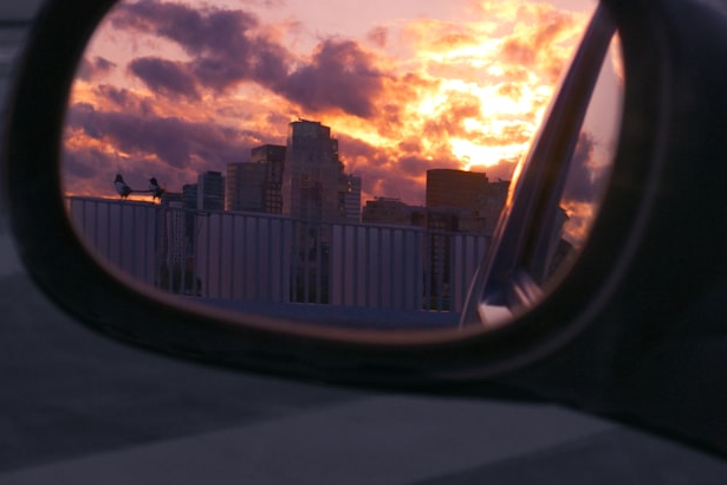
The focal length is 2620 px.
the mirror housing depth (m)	0.706
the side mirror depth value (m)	0.798
